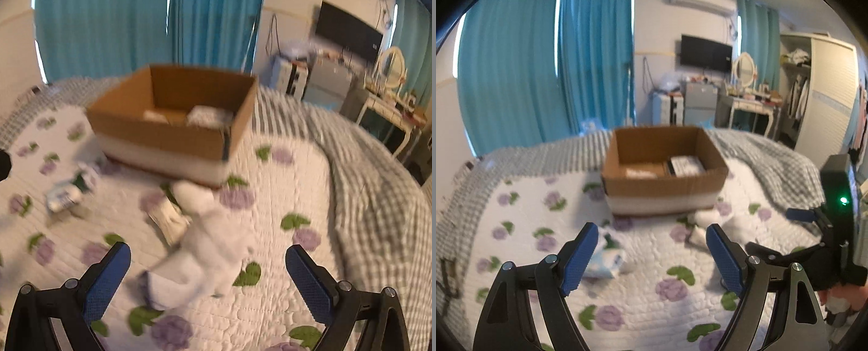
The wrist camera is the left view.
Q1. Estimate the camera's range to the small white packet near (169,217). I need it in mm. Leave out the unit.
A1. 215

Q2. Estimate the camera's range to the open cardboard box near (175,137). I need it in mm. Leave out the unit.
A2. 203

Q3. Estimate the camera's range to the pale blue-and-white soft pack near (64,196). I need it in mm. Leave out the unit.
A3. 194

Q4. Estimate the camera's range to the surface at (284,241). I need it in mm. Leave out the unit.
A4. 227

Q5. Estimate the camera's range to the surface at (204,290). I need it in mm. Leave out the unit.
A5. 156

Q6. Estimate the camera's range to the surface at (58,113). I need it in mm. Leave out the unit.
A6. 380

